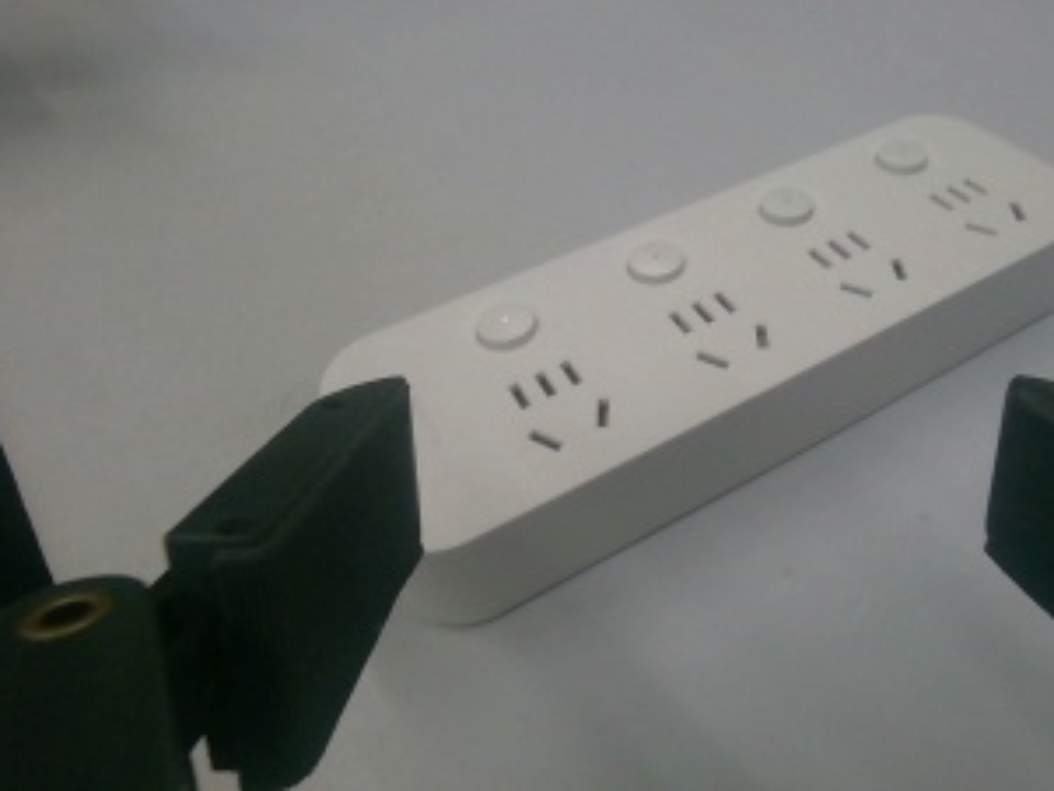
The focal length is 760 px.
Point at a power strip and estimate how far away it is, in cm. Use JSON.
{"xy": [628, 379], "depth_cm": 17.1}
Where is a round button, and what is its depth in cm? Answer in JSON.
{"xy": [509, 323], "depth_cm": 18.3}
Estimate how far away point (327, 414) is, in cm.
8.6
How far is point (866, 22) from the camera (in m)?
0.361
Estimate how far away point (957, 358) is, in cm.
20.5
